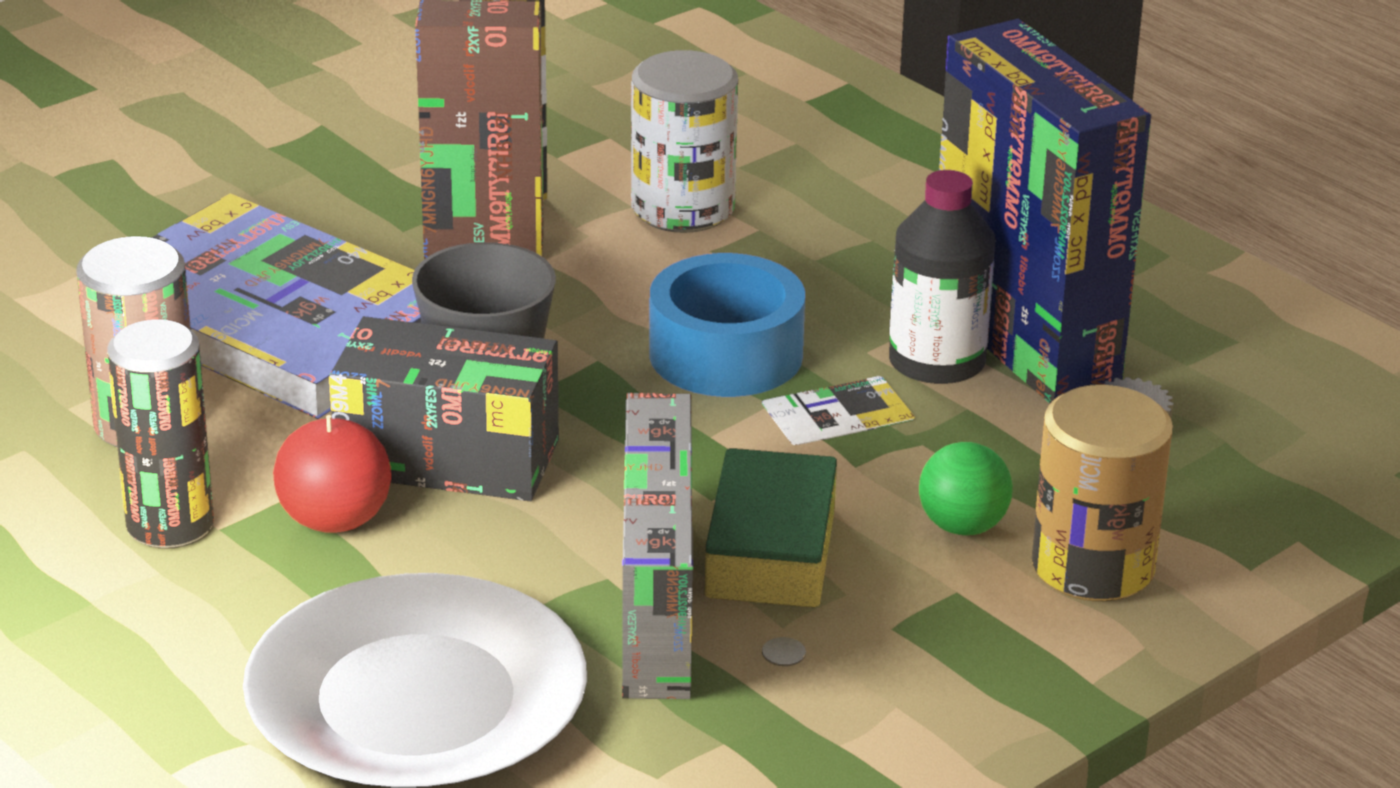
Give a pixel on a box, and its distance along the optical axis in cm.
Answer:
(480, 123), 209.0 cm

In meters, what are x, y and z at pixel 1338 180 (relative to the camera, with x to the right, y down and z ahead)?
(0.802, -0.268, 3.903)

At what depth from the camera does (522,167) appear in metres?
2.11

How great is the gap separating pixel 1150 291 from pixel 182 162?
0.71 metres

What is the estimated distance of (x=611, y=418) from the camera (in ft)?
6.54

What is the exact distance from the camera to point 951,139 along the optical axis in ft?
6.69

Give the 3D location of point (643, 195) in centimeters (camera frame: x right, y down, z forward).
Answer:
(-4.0, -14.0, 218.4)

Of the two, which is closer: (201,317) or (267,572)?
(267,572)

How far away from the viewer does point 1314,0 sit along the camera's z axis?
4331mm

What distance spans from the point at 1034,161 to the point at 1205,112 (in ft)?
7.06

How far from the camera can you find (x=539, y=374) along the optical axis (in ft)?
6.22

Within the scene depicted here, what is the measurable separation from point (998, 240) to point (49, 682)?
0.67 m

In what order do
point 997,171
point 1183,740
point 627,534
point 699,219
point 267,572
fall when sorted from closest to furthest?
point 627,534, point 267,572, point 997,171, point 699,219, point 1183,740

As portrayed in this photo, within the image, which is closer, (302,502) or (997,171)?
(302,502)

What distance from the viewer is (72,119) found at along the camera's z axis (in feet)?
7.60

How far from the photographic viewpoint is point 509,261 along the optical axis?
202.2 centimetres

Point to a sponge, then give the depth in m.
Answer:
(771,527), 1.829 m

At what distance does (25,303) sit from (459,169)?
30.6 cm

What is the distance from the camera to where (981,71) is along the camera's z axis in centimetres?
198.3
